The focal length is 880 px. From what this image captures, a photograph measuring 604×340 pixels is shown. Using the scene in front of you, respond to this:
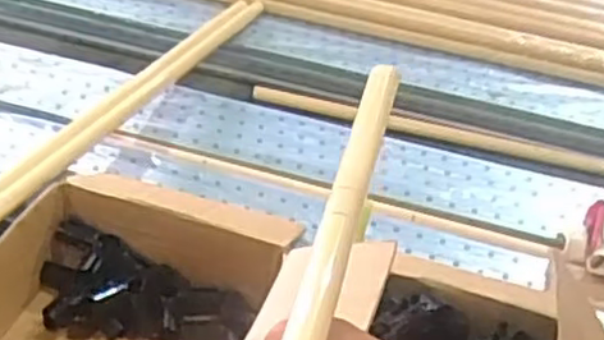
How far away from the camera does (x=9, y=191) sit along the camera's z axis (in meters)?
1.118

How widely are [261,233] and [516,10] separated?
968 millimetres

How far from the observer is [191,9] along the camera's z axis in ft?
5.778

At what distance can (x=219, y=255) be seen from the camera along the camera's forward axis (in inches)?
43.25

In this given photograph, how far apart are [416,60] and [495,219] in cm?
45.0

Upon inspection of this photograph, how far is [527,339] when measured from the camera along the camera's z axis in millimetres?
1015

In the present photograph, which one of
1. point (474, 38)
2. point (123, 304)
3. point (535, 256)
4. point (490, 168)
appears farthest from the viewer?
point (474, 38)

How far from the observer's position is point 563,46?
1.718 metres

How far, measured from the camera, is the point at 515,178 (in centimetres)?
143.7

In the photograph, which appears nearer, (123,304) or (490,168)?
(123,304)

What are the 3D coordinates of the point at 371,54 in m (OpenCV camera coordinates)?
(0.132, -0.219, 1.715)

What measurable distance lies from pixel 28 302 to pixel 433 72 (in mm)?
895

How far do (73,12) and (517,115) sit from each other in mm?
868

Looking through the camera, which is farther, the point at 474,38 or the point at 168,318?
the point at 474,38

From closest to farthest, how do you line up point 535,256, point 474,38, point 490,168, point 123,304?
point 123,304 → point 535,256 → point 490,168 → point 474,38

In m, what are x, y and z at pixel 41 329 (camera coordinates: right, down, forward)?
(-0.321, 0.196, 1.059)

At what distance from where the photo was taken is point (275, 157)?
1414 mm

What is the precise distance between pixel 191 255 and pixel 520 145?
2.437 ft

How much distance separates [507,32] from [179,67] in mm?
641

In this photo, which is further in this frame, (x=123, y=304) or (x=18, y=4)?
(x=18, y=4)

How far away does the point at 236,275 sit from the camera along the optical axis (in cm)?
110.3

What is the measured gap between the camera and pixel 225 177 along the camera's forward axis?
4.485 feet

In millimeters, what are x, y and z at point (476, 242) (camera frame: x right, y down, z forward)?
(258, 108, 1307)
